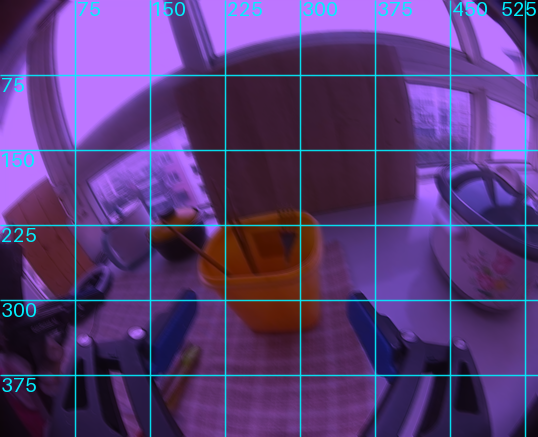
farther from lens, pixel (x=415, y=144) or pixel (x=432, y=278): pixel (x=415, y=144)
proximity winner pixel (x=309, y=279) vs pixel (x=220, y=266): pixel (x=309, y=279)
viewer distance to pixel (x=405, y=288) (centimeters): 27.8
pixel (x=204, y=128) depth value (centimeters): 42.7
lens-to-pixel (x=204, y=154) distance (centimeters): 46.0
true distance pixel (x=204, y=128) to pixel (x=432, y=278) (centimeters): 56.5
